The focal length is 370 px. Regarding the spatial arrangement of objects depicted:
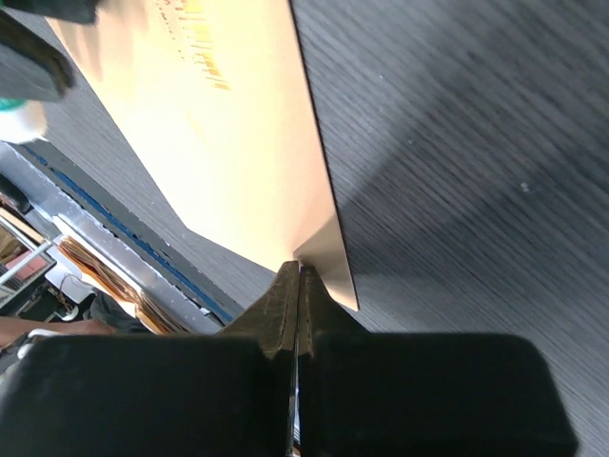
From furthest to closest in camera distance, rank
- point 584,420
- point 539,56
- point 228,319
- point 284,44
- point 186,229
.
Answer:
point 228,319
point 186,229
point 584,420
point 284,44
point 539,56

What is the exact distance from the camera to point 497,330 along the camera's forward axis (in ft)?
0.34

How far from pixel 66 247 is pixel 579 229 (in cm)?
69.7

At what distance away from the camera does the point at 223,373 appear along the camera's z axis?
0.03 metres

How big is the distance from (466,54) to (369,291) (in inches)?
3.61

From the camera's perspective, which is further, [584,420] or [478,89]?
[584,420]

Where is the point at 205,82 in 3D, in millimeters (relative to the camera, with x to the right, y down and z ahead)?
(-28, -40, 102)

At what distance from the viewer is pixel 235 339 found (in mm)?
36

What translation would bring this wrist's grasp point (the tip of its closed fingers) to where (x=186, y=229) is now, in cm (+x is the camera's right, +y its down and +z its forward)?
(-6.7, -1.7, 6.9)

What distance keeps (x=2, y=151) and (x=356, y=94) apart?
52.6 centimetres

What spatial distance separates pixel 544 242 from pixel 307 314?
0.05 meters

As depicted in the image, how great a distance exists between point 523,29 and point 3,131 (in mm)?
137

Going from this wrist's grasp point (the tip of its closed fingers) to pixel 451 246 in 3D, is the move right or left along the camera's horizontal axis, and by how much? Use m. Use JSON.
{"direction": "right", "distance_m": 0.038}

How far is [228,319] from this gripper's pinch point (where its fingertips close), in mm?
203

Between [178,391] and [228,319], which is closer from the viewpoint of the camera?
[178,391]

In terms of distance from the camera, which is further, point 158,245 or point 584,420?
point 158,245

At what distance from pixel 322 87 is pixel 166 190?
133 millimetres

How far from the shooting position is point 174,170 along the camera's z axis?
16.3 centimetres

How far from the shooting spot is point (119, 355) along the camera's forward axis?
0.03 m

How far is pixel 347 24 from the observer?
0.07 meters

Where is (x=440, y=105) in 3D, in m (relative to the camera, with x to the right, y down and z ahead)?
(0.024, -0.022, 0.066)

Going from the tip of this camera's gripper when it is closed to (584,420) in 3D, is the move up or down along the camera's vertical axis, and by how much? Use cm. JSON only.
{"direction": "down", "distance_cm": 4.0}

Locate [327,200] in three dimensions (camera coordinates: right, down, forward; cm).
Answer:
(0.6, -0.8, 10.7)

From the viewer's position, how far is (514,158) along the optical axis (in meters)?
0.07

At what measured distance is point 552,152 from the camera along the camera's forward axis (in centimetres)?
6.0

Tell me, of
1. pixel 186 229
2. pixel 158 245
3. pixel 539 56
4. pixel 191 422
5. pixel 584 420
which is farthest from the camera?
pixel 158 245

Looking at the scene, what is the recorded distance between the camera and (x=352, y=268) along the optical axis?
0.425ft
